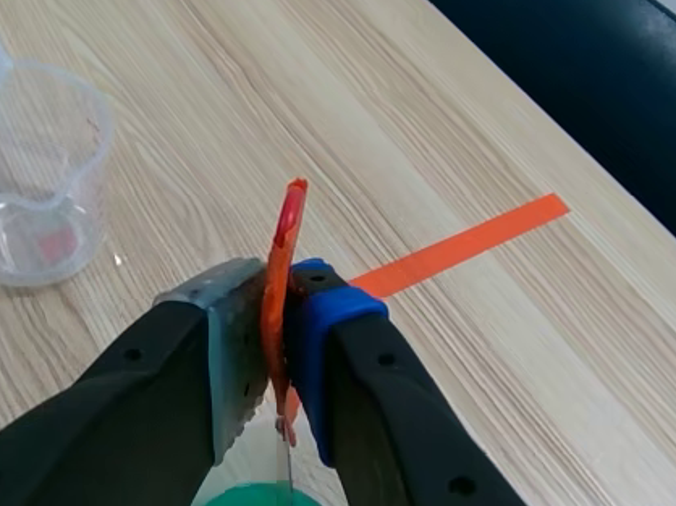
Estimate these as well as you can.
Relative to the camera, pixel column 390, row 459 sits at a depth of 7.2 centimetres.
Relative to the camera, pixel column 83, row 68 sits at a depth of 44.3 centimetres.
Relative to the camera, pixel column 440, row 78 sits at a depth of 52.3 centimetres.
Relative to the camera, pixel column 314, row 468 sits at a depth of 30.8 centimetres.
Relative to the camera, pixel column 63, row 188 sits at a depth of 27.5 centimetres.
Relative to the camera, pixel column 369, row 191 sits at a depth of 43.1 centimetres.
